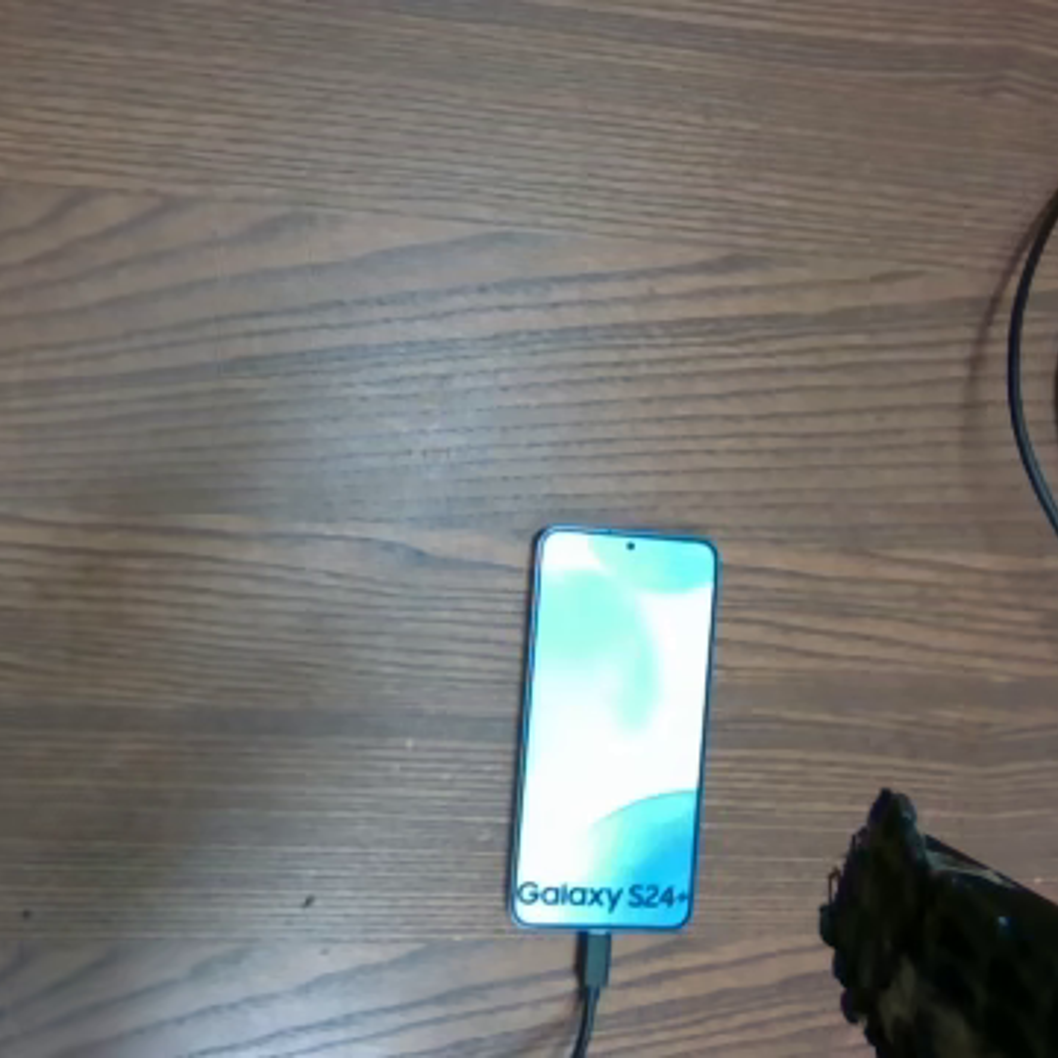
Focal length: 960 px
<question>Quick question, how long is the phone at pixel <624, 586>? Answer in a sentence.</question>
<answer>I make the phone at pixel <624, 586> about 0.156 metres.</answer>
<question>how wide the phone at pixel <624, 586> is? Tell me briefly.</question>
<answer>Something like 0.075 metres.</answer>
